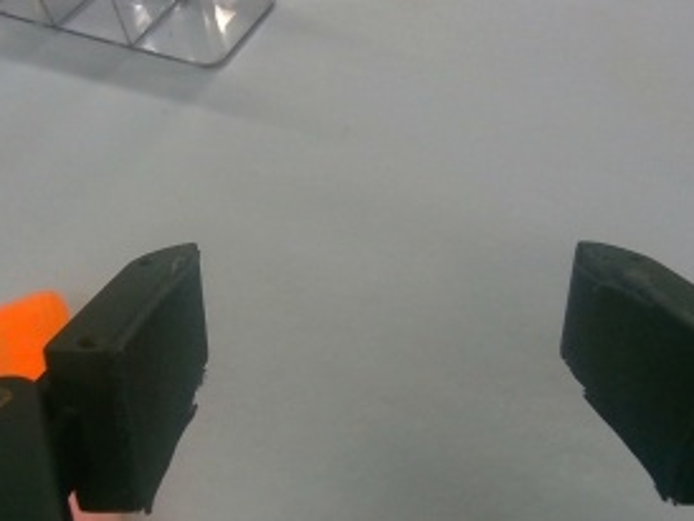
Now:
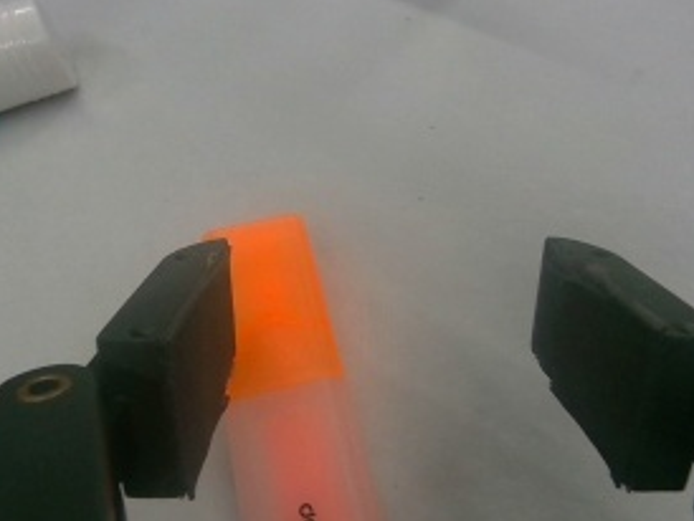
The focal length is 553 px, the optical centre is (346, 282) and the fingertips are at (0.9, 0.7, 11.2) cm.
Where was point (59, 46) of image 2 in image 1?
out of view
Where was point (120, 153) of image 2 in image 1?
out of view
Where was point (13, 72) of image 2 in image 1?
out of view
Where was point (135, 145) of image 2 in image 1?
out of view
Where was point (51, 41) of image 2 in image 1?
out of view
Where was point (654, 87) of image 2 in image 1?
[359, 138]
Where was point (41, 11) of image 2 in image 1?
out of view
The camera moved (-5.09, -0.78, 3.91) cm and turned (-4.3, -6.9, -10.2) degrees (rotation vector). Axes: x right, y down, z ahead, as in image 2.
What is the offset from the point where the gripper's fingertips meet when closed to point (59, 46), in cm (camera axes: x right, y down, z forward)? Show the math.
Match in image 1: out of view, so can't triangulate
Estimated depth ≈ 15.7 cm
Right of the camera = (x - centre x) × depth / focal length = (59 - 346) × 15.7 / 553 = -8.1 cm
Down from the camera = (y - centre y) × depth / focal length = (46 - 282) × 15.7 / 553 = -6.7 cm
From the fingertips = (right, down, depth) - fingertips = (-8.1, -6.7, 15.7) - (0.9, 0.7, 11.2) = (-9.0, -7.4, 4.5) cm
Between the fingers? no
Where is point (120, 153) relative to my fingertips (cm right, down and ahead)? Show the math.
Match in image 1: out of view, so can't triangulate
Estimated depth ≈ 15.4 cm
Right of the camera = (x - centre x) × depth / focal length = (120 - 346) × 15.4 / 553 = -6.3 cm
Down from the camera = (y - centre y) × depth / focal length = (153 - 282) × 15.4 / 553 = -3.6 cm
From the fingertips = (right, down, depth) - fingertips = (-6.3, -3.6, 15.4) - (0.9, 0.7, 11.2) = (-7.2, -4.3, 4.2) cm
Between the fingers? no
